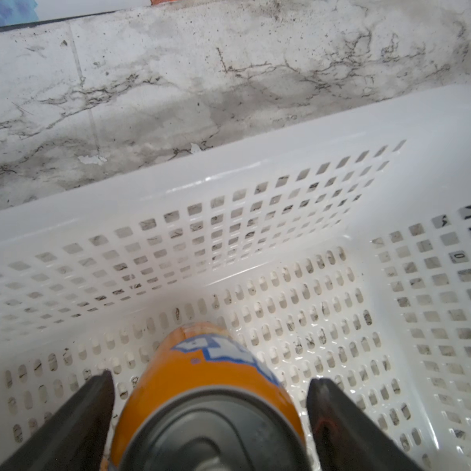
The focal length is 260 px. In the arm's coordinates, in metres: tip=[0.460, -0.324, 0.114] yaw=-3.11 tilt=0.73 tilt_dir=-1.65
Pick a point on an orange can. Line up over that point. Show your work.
Orange can: pixel (196, 379)
Where the gripper would land: (209, 389)
Error right in the picture ~ -0.006 m
Error up in the picture ~ 0.007 m
Picture right, in the arm's axes = (cos(yaw), sin(yaw)) = (cos(-3.11), sin(-3.11)) = (-1.000, -0.032)
Picture up, in the arm's axes = (-sin(yaw), cos(yaw)) = (0.032, -1.000)
Move = error right * picture right + error up * picture up = -0.006 * (-1.000, -0.032) + 0.007 * (0.032, -1.000) = (0.006, -0.007) m
New position = tip + move = (0.460, -0.324) + (0.006, -0.007) = (0.466, -0.331) m
Length of the move = sqrt(0.006**2 + (-0.007)**2) = 0.009 m
Lined up before the move (within 0.02 m)? 0.009 < 0.02, so yes
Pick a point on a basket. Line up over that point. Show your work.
Basket: pixel (196, 175)
Where the gripper would land: (209, 389)
Error right in the picture ~ -0.006 m
Error up in the picture ~ 0.073 m
Picture right, in the arm's axes = (cos(yaw), sin(yaw)) = (cos(-3.11), sin(-3.11)) = (-1.000, -0.032)
Picture up, in the arm's axes = (-sin(yaw), cos(yaw)) = (0.032, -1.000)
Move = error right * picture right + error up * picture up = -0.006 * (-1.000, -0.032) + 0.073 * (0.032, -1.000) = (0.008, -0.073) m
New position = tip + move = (0.460, -0.324) + (0.008, -0.073) = (0.468, -0.397) m
Length of the move = sqrt(0.008**2 + (-0.073)**2) = 0.073 m
Lined up before the move (within 0.02 m)? 0.073 >= 0.02, so no
